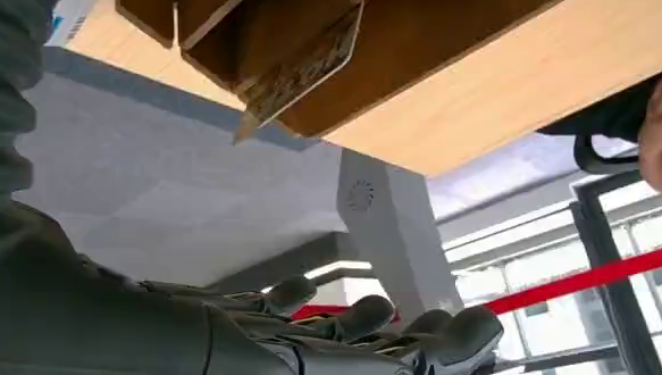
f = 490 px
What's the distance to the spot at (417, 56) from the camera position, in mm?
179 millimetres.
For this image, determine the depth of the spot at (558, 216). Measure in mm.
3342 millimetres.
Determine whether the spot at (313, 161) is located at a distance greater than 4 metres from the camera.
No.
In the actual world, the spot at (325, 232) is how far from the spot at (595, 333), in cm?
189.8 centimetres.
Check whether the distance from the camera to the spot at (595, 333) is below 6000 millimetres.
Yes.
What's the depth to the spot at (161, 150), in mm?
2035 millimetres.
